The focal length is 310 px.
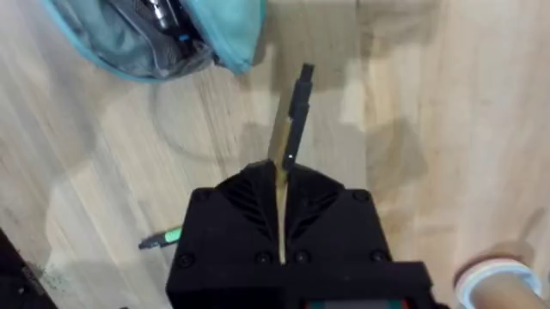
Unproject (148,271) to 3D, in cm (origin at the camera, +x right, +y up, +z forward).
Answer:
(-14.9, -13.9, 35.7)

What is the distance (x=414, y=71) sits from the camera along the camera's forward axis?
0.26m

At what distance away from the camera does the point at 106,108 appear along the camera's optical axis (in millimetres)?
270

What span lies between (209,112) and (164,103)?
0.04m

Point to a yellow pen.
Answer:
[292,121]

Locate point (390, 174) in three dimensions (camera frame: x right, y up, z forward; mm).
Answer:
(107, -24, 300)

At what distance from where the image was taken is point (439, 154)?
290 millimetres

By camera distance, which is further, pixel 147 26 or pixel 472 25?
pixel 472 25

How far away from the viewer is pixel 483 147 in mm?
287

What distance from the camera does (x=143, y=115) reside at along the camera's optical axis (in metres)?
0.27

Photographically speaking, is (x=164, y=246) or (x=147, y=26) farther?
(x=164, y=246)

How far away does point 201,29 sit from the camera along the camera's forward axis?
0.16 m

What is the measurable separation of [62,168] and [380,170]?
301mm

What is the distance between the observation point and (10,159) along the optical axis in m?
0.29

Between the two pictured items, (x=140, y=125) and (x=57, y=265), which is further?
(x=57, y=265)

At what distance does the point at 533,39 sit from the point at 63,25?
12.55 inches

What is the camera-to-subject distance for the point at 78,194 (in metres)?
0.31
